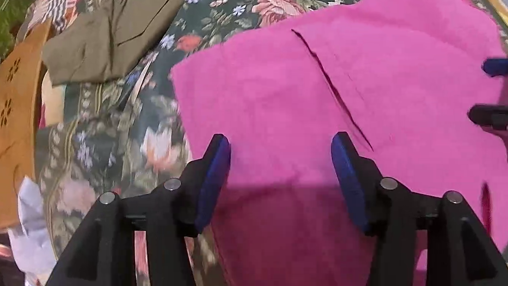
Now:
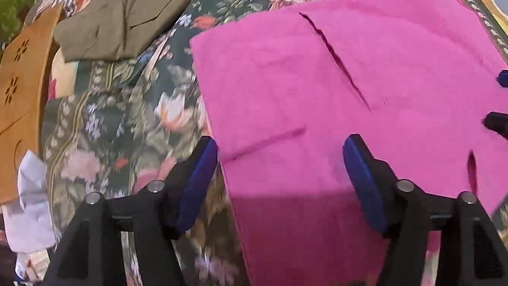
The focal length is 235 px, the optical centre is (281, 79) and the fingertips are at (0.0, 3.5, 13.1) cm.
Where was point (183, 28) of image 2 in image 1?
[166, 51]
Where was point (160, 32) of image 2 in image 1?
[147, 49]
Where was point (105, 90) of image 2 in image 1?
[94, 116]
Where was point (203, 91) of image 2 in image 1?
[188, 129]
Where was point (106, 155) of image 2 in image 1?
[101, 183]
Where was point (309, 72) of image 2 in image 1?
[301, 97]
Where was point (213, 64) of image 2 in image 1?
[198, 95]
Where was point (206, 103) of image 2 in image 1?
[192, 142]
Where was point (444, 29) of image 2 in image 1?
[449, 33]
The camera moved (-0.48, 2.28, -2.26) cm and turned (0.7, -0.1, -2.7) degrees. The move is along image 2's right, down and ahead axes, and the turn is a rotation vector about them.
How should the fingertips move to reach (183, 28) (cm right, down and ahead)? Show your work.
In image 1: (166, 51)
Lens distortion: noticeable, but triangulation still works here
Without the rotation = (166, 51) rotated by (-0.7, 0.1, 2.7) degrees = (168, 49)
Shift in y = 49 - 28 = 21 px
Pixels from centre = 49 - 79 = -30 px
Depth = (focal length * move down - pixels from centre * move ahead) / shift = (235 * 2.28 - (-30) * (-2.26)) / 21 = (535.8 - 67.8) / 21 = 468 / 21 = 22.3 cm
Right of the camera ≈ -10.0 cm
Down from the camera ≈ -5.3 cm
Offset = (right, down, depth) - fingertips = (-10.0, -5.3, 22.3) - (0.0, 3.5, 13.1) = (-10.0, -8.8, 9.2) cm
Between the fingers? no
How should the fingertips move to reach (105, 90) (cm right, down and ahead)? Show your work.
In image 1: (94, 116)
Lens distortion: too large to triangulate
Depth by eye ≈ 24.2 cm
Right of the camera ≈ -22.8 cm
Down from the camera ≈ 1.4 cm
Offset = (right, down, depth) - fingertips = (-22.8, 1.4, 24.2) - (0.0, 3.5, 13.1) = (-22.8, -2.1, 11.1) cm
Between the fingers? no
